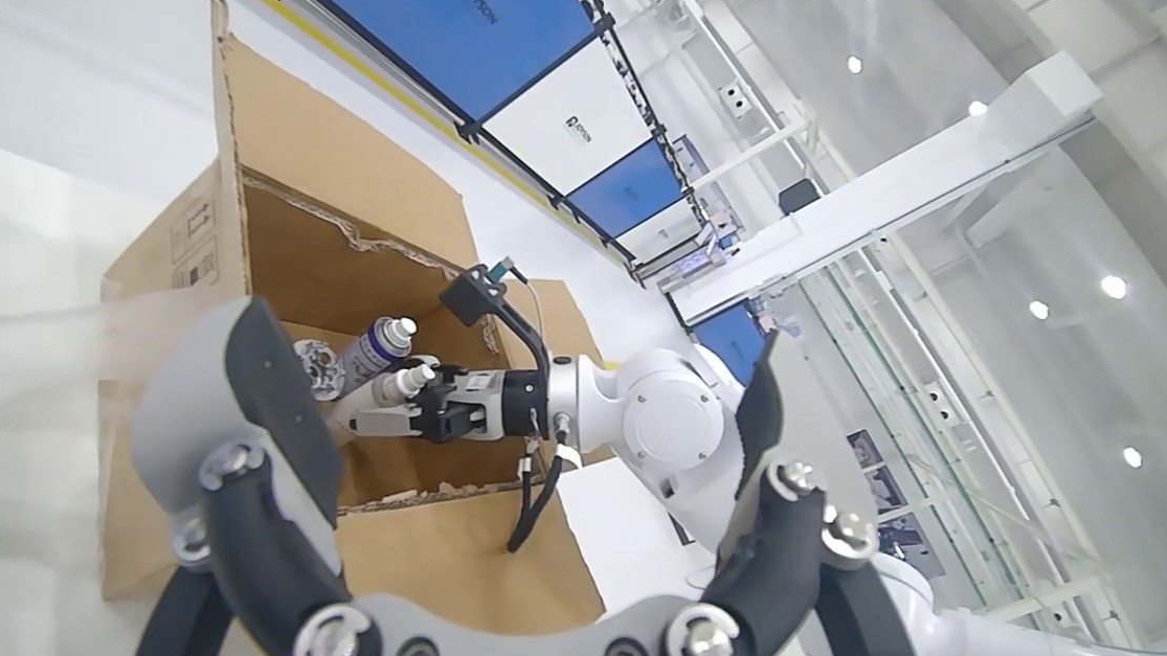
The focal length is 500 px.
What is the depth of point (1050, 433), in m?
5.123
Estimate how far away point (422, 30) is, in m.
2.508
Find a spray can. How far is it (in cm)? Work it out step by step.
Location: (388, 339)
Endpoints: (344, 370), (414, 322)
Size in the image = sqrt((414 - 344)**2 + (370 - 322)**2) = 85 px
True size ~ 8.0 cm
Distance from the camera = focal length * true size / size in the image = 500 * 8.0 / 85 = 47.1 cm
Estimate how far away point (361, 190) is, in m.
0.429
